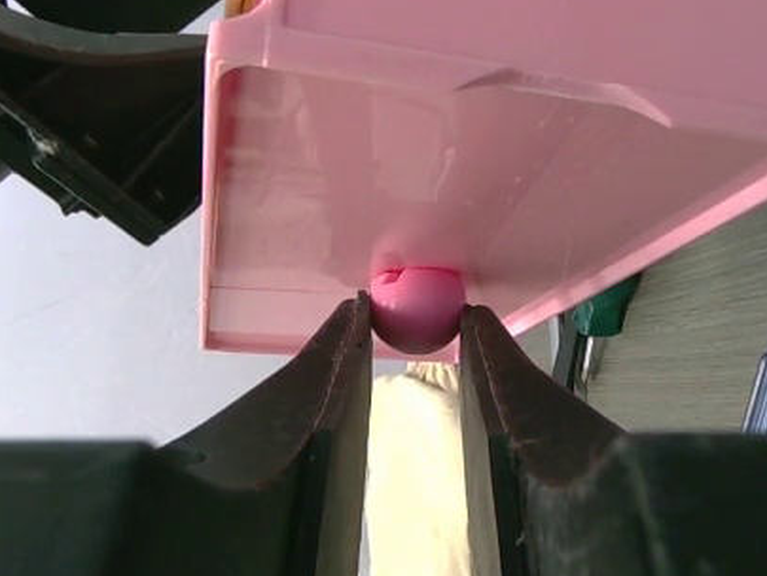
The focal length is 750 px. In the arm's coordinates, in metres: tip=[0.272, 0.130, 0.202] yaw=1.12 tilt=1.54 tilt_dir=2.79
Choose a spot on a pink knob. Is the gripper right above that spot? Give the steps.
Pink knob: at (419, 304)
Where the gripper would land: (416, 317)
Gap right in the image ≈ 0.012 m
Gap up in the image ≈ -0.003 m
Image right, in the arm's axes = (cos(yaw), sin(yaw)) = (cos(1.12), sin(1.12)) = (0.436, 0.900)
Image up, in the arm's axes = (-sin(yaw), cos(yaw)) = (-0.900, 0.436)
Move = gap right × image right + gap up × image up = 0.012 × (0.436, 0.900) + (-0.003) × (-0.900, 0.436) = (0.008, 0.009) m
New position = tip + move = (0.272, 0.130) + (0.008, 0.009) = (0.280, 0.139) m
Distance to move = √(0.008² + 0.009²) = 0.012 m
Lined up (within 0.02 m)? 0.012 < 0.02, so yes
